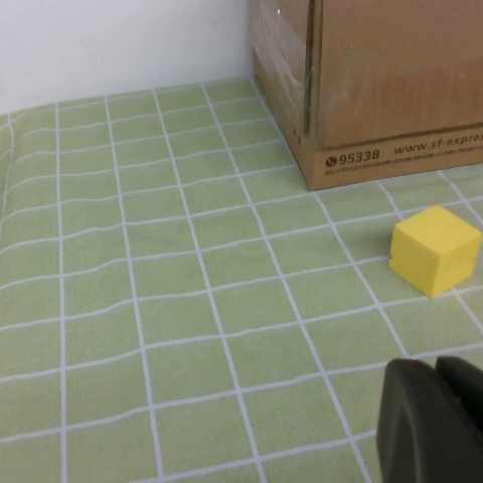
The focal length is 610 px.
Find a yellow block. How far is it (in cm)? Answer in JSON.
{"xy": [435, 250], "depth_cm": 35.8}
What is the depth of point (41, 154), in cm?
54.5
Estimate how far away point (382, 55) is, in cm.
39.4
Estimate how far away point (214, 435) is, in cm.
31.8
